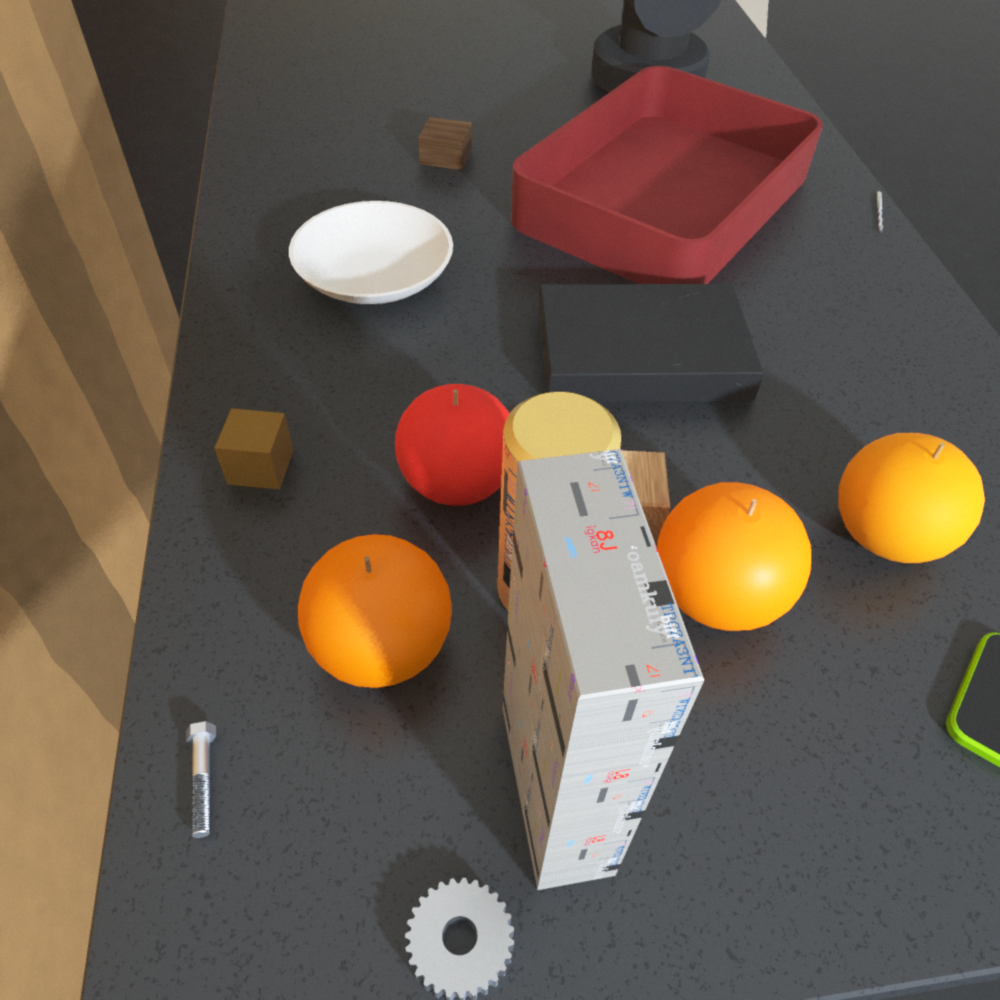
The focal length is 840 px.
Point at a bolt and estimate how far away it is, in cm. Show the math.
Location: (200, 775)
Endpoints: (201, 722), (201, 837)
Size in the image = 837 - 722 = 115 px
Actual size: about 5.4 cm
Distance = focal length * actual size / size in the image = 840 * 5.4 / 115 = 39.4 cm
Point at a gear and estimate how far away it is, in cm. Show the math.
Location: (472, 964)
Endpoints: (406, 939), (510, 939)
Size in the image = 510 - 406 = 104 px
Actual size: about 4.4 cm
Distance = focal length * actual size / size in the image = 840 * 4.4 / 104 = 35.5 cm
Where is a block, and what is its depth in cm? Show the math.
Location: (445, 143)
Endpoints: (419, 139), (471, 147)
Size in the image = sqrt((471 - 419)^2 + (147 - 139)^2) = 53 px
Actual size: about 4.7 cm
Distance = focal length * actual size / size in the image = 840 * 4.7 / 53 = 74.5 cm
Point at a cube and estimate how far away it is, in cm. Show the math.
Location: (254, 448)
Endpoints: (216, 445), (292, 452)
Size in the image = sqrt((292 - 216)^2 + (452 - 445)^2) = 76 px
Actual size: about 4.8 cm
Distance = focal length * actual size / size in the image = 840 * 4.8 / 76 = 53.1 cm
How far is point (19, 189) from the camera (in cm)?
94.5
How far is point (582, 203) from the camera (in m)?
0.648
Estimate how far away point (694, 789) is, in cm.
41.1
